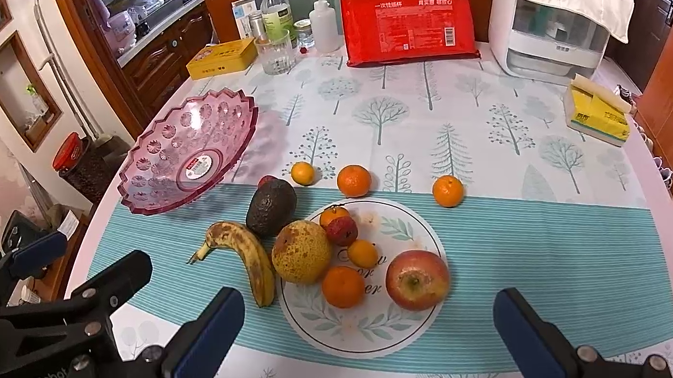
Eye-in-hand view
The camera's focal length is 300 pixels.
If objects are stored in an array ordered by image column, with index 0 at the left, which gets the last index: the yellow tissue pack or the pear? the yellow tissue pack
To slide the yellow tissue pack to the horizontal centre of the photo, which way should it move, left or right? left
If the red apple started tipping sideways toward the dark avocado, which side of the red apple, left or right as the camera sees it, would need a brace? left
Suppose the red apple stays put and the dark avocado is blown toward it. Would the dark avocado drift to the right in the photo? yes
